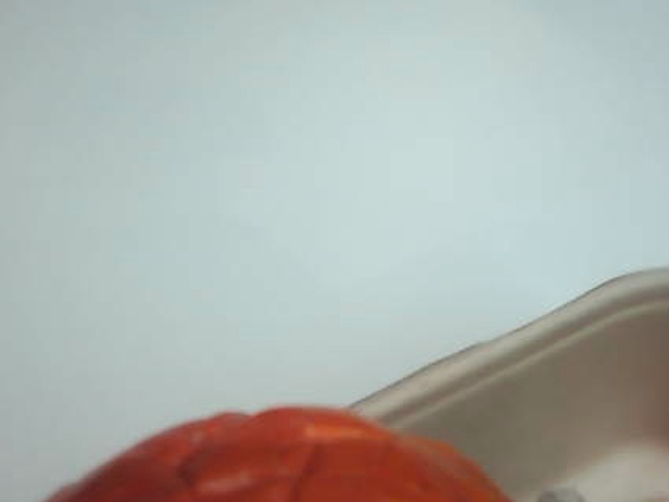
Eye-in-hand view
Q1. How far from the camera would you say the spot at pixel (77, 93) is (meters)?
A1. 0.304 m

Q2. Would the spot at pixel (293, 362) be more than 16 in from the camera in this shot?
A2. nope

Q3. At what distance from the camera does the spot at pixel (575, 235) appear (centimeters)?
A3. 22.3 cm

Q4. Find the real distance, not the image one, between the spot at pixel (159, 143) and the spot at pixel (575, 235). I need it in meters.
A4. 0.156 m

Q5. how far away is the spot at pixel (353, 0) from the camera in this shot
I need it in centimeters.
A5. 32.8 cm

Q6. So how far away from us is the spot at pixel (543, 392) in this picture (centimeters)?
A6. 16.7 cm

